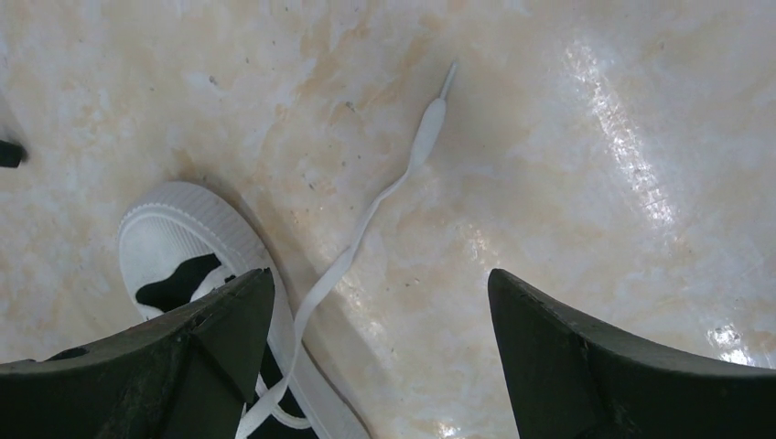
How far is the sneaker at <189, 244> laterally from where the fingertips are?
left by 0.105 m
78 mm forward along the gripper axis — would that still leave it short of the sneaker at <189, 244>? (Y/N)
N
